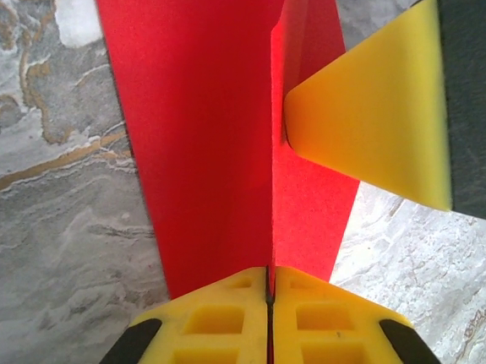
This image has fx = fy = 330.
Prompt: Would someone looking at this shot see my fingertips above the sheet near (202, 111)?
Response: no

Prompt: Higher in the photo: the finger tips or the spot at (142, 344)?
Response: the finger tips

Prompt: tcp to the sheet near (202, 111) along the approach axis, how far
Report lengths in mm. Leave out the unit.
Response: 26

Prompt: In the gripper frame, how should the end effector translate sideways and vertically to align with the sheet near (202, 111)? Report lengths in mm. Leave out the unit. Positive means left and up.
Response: [20, 43]

